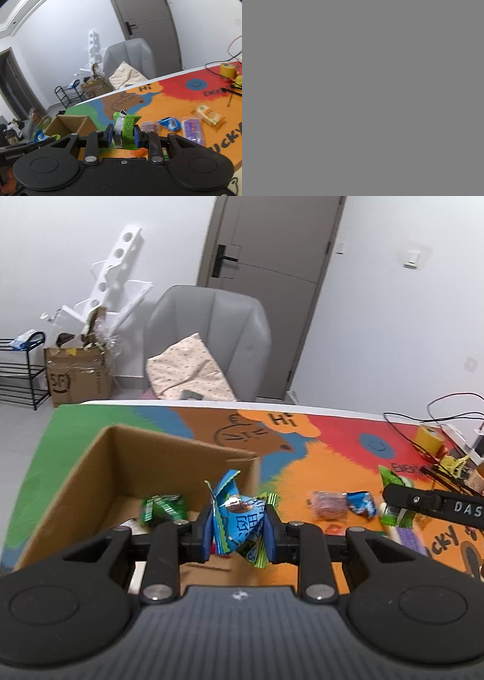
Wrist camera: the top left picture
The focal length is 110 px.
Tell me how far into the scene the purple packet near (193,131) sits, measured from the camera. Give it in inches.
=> 8.3 inches
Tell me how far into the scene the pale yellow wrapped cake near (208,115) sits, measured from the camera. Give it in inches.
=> 9.2 inches
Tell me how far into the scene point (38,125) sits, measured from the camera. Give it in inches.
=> 82.2 inches
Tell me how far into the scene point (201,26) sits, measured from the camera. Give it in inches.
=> 31.4 inches
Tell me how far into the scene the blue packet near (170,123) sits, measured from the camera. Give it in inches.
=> 10.4 inches
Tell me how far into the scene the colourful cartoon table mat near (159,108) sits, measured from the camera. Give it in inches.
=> 14.0 inches
